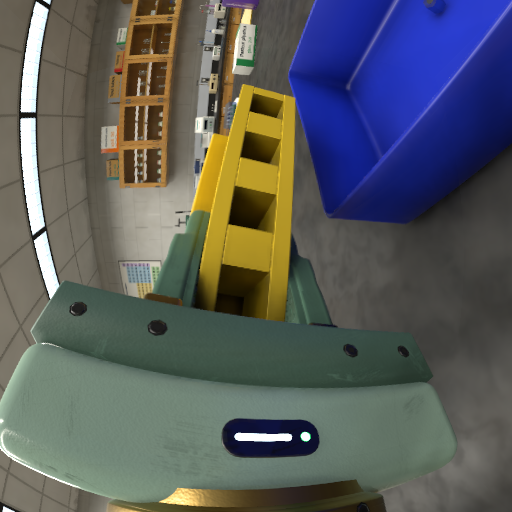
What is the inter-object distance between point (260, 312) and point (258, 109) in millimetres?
130

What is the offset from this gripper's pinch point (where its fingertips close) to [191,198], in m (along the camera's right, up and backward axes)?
(-0.943, 0.836, -3.614)

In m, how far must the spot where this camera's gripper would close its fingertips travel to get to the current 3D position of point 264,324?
0.091

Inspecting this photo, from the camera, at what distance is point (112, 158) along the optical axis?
10.624ft

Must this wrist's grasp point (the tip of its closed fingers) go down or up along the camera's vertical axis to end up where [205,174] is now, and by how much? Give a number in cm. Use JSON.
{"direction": "up", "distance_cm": 4.5}

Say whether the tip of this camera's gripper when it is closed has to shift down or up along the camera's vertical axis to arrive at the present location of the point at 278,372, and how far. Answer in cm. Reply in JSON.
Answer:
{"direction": "down", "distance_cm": 3.9}

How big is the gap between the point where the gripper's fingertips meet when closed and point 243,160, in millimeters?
44

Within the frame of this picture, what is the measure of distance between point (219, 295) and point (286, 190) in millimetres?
72

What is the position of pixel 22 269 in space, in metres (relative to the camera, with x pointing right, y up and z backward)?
(-2.206, -0.128, -1.813)

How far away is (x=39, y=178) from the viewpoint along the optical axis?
6.625ft

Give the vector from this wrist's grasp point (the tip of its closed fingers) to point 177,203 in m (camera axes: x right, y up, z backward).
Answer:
(-1.154, 0.765, -3.603)

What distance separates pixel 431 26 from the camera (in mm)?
106

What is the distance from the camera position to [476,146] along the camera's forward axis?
0.088 meters

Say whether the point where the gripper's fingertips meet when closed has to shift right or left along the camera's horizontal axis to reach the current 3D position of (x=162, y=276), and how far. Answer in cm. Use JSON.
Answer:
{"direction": "left", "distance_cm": 2.4}

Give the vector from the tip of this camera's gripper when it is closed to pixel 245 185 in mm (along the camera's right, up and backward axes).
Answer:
(5, 20, 33)

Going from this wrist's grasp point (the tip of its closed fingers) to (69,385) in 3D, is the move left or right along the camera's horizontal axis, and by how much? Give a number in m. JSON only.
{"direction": "left", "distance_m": 0.026}

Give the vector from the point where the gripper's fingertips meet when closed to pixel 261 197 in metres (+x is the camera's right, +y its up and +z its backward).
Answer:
(0.012, 0.015, 0.028)

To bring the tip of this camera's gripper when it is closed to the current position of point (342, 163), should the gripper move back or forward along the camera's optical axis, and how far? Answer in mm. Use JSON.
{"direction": "forward", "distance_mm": 30}

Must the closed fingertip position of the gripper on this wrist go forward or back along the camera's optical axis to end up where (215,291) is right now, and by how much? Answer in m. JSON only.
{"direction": "back", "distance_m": 0.053}

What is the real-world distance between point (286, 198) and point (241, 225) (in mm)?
40
